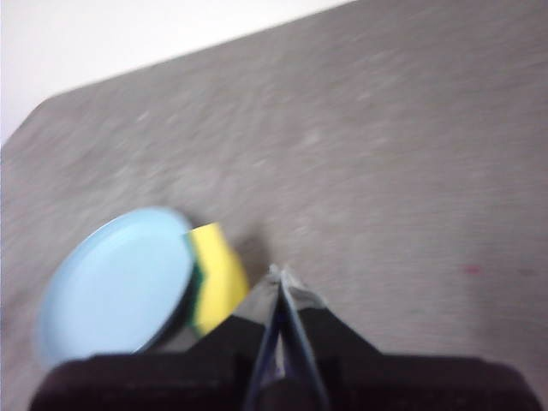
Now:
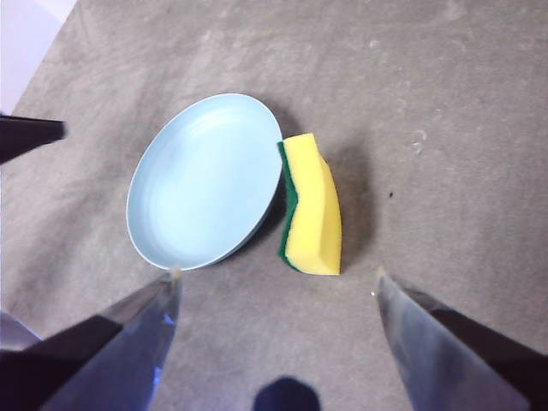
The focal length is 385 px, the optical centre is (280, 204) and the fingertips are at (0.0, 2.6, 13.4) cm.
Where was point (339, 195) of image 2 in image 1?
[246, 275]
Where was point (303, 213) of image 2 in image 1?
[212, 285]
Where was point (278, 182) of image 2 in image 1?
[187, 278]
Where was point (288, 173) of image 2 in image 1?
[197, 259]
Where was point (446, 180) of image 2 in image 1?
[327, 251]
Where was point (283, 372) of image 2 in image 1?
out of view
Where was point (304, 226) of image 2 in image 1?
[213, 295]
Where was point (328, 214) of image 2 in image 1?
[235, 283]
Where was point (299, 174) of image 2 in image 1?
[206, 255]
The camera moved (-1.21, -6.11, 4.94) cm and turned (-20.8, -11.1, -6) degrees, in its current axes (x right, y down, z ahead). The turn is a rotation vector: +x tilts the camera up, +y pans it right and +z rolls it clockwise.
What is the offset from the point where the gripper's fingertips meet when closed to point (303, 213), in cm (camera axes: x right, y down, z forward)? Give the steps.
In image 1: (212, 285)
Lens distortion: small
Without the rotation = (212, 285) rotated by (20.8, 11.1, 6) degrees = (288, 140)
Disparity in y = 140 − 213 = -73 px
Pixels from centre = 140 − 204 = -64 px
Depth = (focal length × move down − pixels from centre × move ahead) / disparity = (385 × (-6.11) − (-64) × 4.94) / (-73) = (-2352.35 − (-316.16)) / (-73) = -2036.19 / (-73) = 27.9 cm
Right of the camera = (x − centre x) × depth / focal length = (303 − 280) × 27.9 / 385 = 1.7 cm
Down from the camera = (y − centre y) × depth / focal length = (213 − 204) × 27.9 / 385 = 0.7 cm
Offset = (right, down, depth) − fingertips = (1.7, 0.7, 27.9) − (0.0, 2.6, 13.4) = (1.7, -1.9, 14.5) cm
Would the fingertips close on that exact spot? no
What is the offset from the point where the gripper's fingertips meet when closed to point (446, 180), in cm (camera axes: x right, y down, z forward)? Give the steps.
In image 1: (327, 251)
Lens distortion: small
Without the rotation = (327, 251) rotated by (20.8, 11.1, 6) degrees = (410, 117)
Disparity in y = 117 − 180 = -63 px
Pixels from centre = 117 − 204 = -87 px
Depth = (focal length × move down − pixels from centre × move ahead) / disparity = (385 × (-6.11) − (-87) × 4.94) / (-63) = (-2352.35 − (-429.78)) / (-63) = -1922.57 / (-63) = 30.5 cm
Right of the camera ≈ 13.0 cm
Down from the camera ≈ -1.9 cm
Offset = (right, down, depth) − fingertips = (13.0, -1.9, 30.5) − (0.0, 2.6, 13.4) = (13.0, -4.5, 17.1) cm
Would the fingertips close on that exact spot? no
